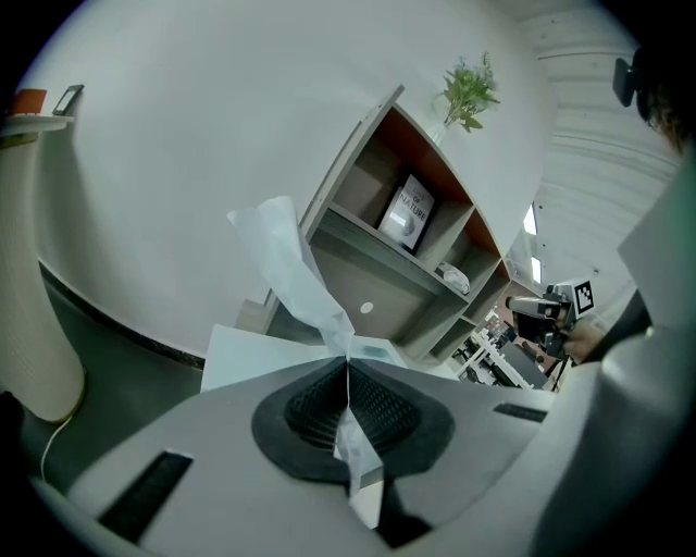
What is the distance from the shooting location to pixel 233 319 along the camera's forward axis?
0.449 metres

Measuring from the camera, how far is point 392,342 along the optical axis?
28.37 inches

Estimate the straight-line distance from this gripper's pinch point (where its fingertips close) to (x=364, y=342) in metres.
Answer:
0.410

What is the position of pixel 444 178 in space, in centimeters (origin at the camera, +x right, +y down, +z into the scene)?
(22.9, -23.8, 31.9)

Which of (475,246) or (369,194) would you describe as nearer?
(369,194)

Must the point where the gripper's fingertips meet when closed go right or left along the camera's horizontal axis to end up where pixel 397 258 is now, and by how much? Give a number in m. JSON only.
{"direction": "right", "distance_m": 0.150}

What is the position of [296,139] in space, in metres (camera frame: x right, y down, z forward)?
(-0.111, -0.310, 0.289)

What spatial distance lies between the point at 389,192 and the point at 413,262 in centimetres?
20.0

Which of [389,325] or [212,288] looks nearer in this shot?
[212,288]

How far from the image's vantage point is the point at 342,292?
0.522 meters

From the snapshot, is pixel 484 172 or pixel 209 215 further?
pixel 484 172

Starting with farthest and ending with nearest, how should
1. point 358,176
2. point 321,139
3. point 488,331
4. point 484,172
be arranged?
point 488,331
point 484,172
point 358,176
point 321,139

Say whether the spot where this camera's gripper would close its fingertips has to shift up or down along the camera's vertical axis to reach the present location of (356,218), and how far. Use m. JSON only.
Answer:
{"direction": "up", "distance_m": 0.164}

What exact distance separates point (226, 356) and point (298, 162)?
44.4cm

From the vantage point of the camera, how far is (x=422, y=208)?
1.404ft

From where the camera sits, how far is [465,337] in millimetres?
698

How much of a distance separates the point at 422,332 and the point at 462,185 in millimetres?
591

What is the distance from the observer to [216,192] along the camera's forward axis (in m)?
0.294

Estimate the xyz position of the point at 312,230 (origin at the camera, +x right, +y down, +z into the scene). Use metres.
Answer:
(-0.060, -0.087, 0.278)

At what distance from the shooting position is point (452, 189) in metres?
0.340

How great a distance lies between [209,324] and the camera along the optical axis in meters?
0.434

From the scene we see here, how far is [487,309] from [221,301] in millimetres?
1092

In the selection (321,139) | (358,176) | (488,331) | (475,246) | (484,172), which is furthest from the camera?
(488,331)

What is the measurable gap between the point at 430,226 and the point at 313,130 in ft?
1.315

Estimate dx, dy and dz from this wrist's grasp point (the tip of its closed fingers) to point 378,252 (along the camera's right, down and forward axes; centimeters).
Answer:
(8.6, -13.2, 36.3)

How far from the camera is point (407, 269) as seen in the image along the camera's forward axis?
0.533 m

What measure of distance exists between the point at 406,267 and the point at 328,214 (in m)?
0.304
